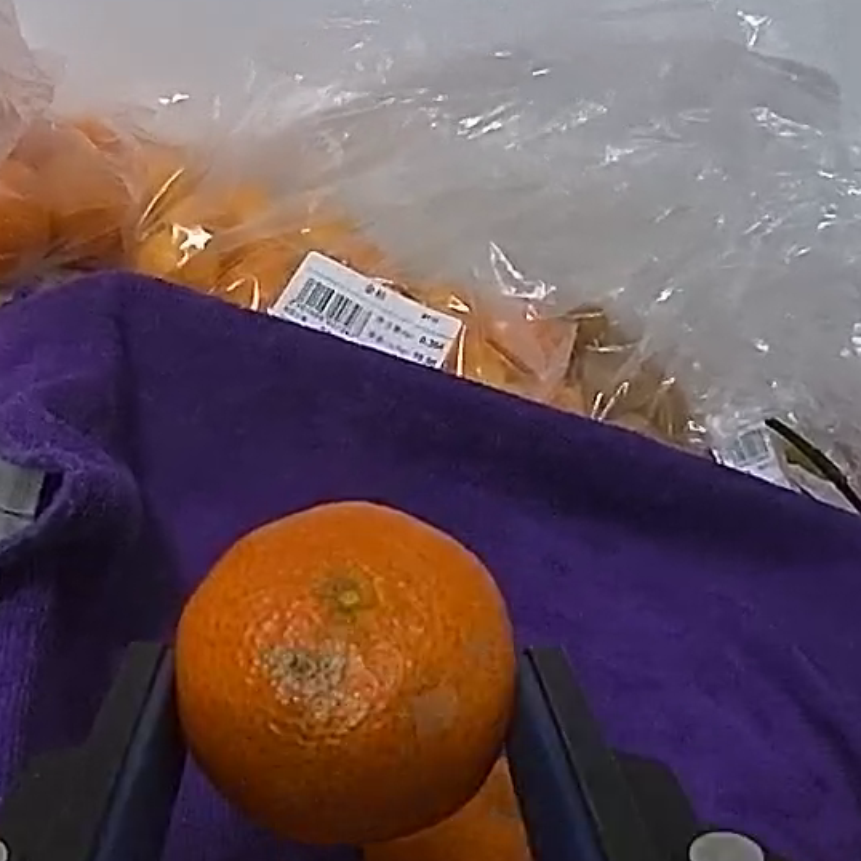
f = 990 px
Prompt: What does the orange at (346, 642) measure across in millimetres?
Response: 39 mm

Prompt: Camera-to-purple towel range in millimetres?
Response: 295 mm

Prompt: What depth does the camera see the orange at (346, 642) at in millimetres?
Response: 105 mm

